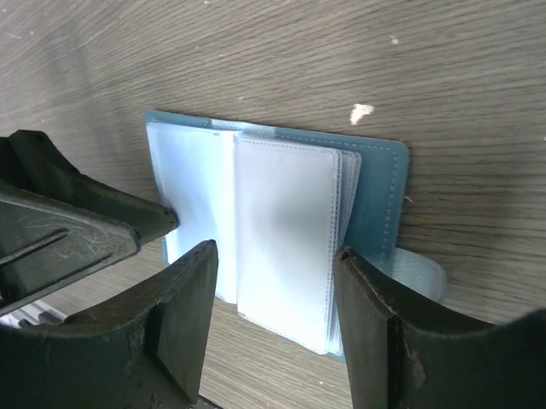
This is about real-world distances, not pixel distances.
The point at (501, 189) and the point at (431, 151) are 2.5cm apart.
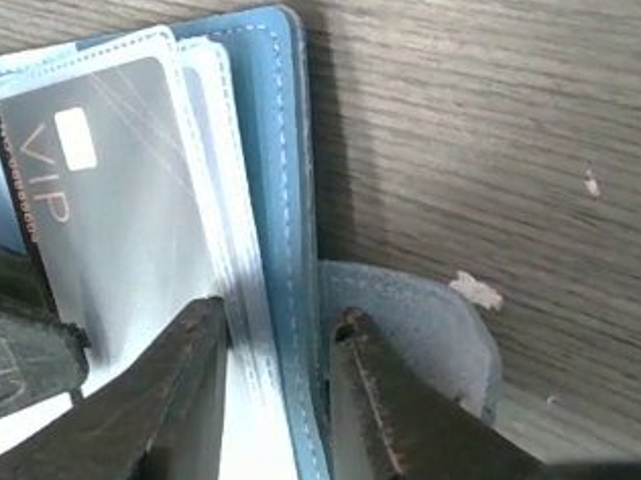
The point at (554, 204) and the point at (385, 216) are 2.8cm apart.
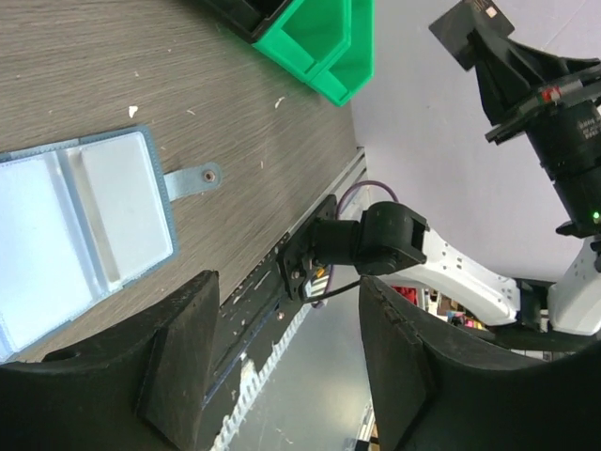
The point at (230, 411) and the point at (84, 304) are 21.5cm apart.
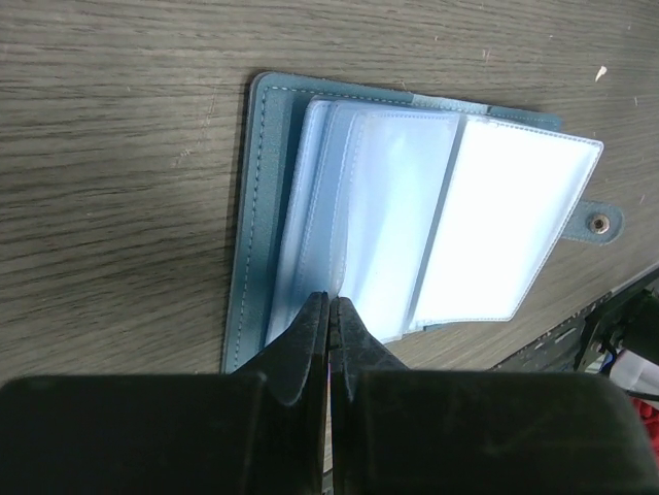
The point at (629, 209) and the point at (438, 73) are 28.7cm apart.
